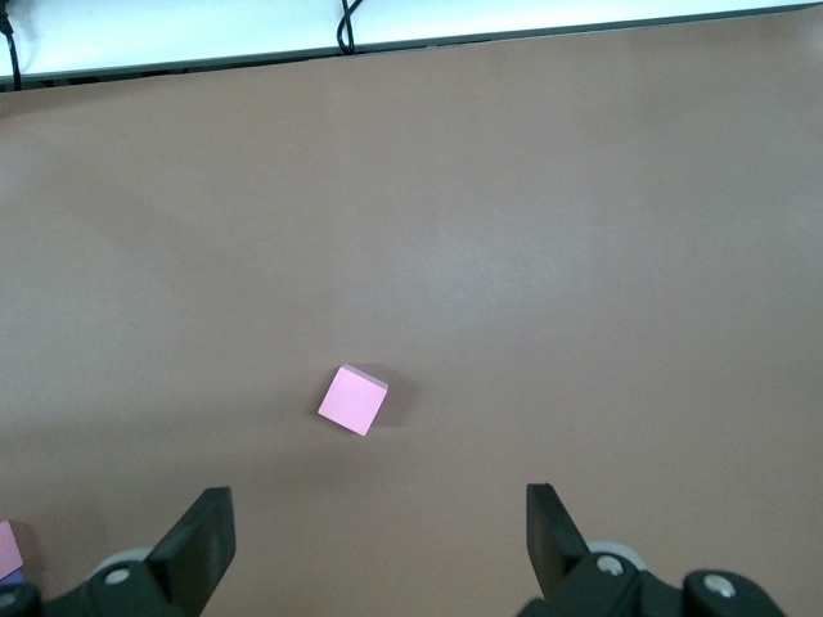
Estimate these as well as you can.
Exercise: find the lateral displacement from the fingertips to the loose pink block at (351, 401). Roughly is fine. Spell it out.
left six centimetres
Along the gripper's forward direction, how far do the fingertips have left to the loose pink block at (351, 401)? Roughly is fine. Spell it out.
forty-one centimetres
